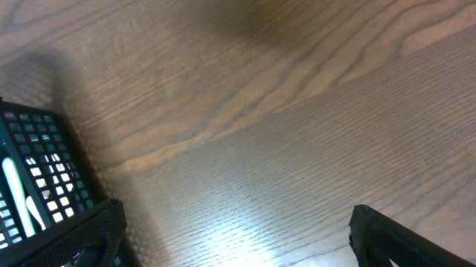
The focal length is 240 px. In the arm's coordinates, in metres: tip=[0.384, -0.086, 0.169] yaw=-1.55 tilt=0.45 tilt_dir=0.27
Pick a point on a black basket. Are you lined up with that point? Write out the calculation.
Black basket: at (37, 144)
Where the gripper would land: (255, 164)
Error right in the image ≈ -0.218 m
Error up in the image ≈ 0.023 m
Image right, in the arm's axes = (cos(yaw), sin(yaw)) = (cos(-1.55), sin(-1.55)) = (0.021, -1.000)
Image up, in the arm's axes = (-sin(yaw), cos(yaw)) = (1.000, 0.021)
Move = error right * image right + error up * image up = -0.218 * (0.021, -1.000) + 0.023 * (1.000, 0.021) = (0.018, 0.218) m
Goal = tip + move = (0.384, -0.086) + (0.018, 0.218) = (0.402, 0.132) m
Distance to move = sqrt(0.018^2 + 0.218^2) = 0.219 m
Lined up (within 0.02 m)? 0.219 >= 0.02, so no
